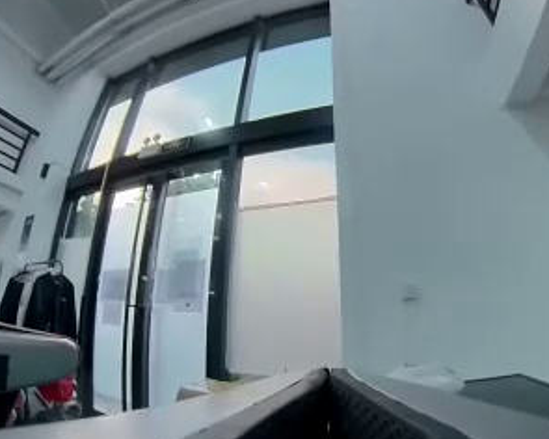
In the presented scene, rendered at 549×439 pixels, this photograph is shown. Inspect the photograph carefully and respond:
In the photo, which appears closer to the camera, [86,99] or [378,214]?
[378,214]

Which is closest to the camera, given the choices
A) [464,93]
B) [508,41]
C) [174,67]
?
[508,41]

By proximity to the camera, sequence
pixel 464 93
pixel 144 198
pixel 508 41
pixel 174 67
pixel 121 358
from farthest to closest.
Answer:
pixel 174 67, pixel 144 198, pixel 121 358, pixel 464 93, pixel 508 41

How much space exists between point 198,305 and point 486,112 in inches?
97.45

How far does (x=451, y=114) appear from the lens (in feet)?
4.991

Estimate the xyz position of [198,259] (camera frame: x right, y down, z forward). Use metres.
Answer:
(-0.621, 0.318, 2.281)

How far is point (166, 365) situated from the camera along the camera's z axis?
210.4 centimetres

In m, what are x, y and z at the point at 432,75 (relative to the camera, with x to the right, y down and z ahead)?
(1.068, -1.044, 1.665)

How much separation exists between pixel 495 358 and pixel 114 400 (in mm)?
2993

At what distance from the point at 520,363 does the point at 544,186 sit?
1005 mm

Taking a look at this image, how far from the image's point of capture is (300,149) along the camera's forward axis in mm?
2294

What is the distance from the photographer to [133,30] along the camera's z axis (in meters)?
3.544

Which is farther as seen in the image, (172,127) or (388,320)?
(172,127)

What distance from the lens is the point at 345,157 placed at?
1.713 m

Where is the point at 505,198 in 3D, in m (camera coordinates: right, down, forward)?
(1.262, -0.138, 1.234)

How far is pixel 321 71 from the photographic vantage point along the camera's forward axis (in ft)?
8.137

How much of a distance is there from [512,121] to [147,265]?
3008 mm

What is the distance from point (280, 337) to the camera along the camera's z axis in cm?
182.9

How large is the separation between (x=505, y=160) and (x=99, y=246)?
11.798 feet

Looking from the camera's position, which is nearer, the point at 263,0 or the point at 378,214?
the point at 378,214

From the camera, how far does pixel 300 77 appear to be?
8.401 feet

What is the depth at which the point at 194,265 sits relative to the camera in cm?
227.5

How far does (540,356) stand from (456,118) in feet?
4.857
